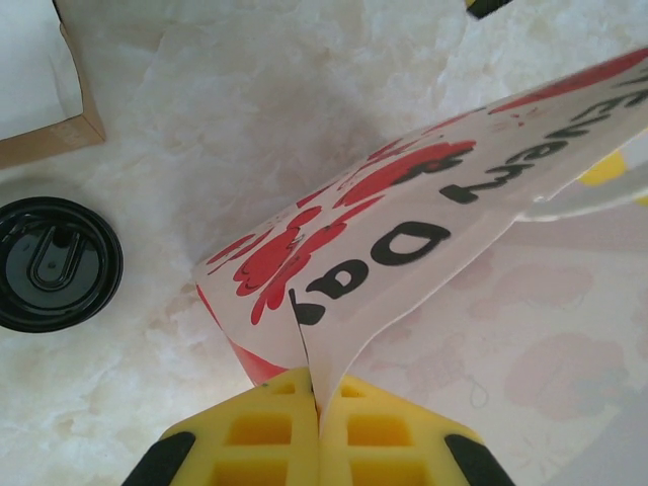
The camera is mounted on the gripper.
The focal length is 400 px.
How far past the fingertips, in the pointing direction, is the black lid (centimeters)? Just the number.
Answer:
17.5
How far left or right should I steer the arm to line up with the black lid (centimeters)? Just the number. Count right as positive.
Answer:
-18.2
